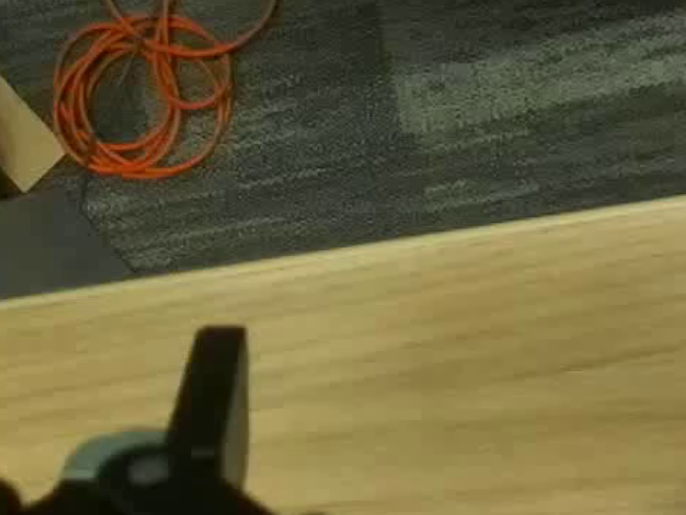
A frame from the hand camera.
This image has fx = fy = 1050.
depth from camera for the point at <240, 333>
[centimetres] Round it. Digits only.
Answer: 15
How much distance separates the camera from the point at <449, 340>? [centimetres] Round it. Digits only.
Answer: 30
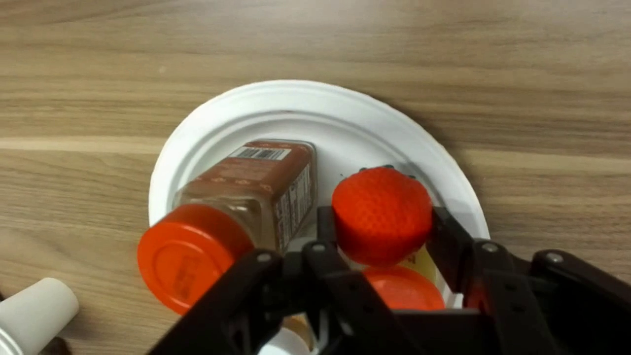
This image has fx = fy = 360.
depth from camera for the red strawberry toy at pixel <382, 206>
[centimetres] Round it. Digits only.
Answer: 15
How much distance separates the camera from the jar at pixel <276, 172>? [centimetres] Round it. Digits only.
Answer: 17
